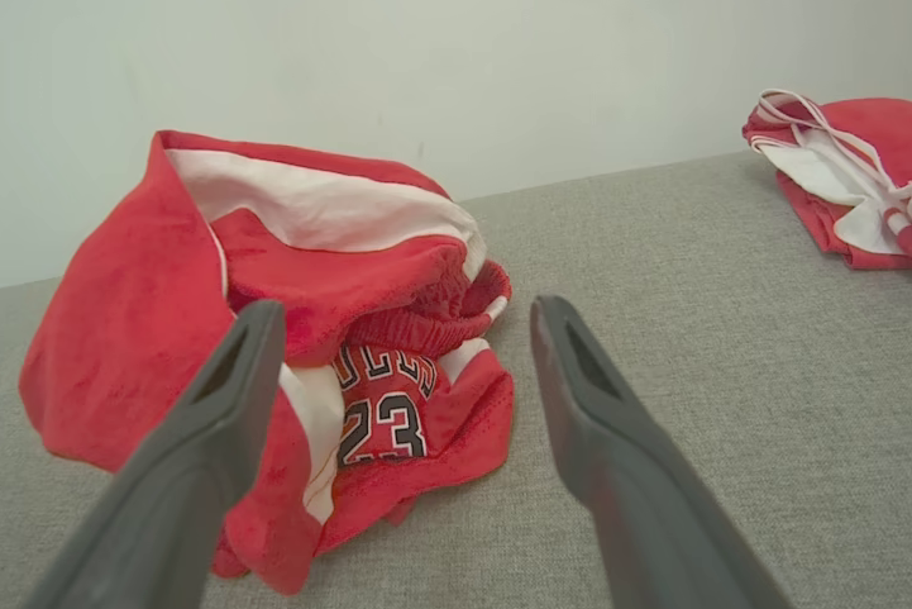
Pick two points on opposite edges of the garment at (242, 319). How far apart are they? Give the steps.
Actual size ≈ 14.9 cm
Endpoints: (102, 223), (472, 478)
Size in pixels = √((472 − 102)² + (478 − 223)²) = 449 px
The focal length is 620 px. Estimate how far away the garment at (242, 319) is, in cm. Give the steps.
Depth = focal length × actual size ÷ size in pixels = 620 × 14.9 ÷ 449 = 20.6 cm
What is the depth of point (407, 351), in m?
0.234
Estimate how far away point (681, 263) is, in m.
0.304
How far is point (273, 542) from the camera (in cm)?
17.8
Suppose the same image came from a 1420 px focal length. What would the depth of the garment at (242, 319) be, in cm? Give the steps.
Depth = focal length × actual size ÷ size in pixels = 1420 × 14.9 ÷ 449 = 47.1 cm
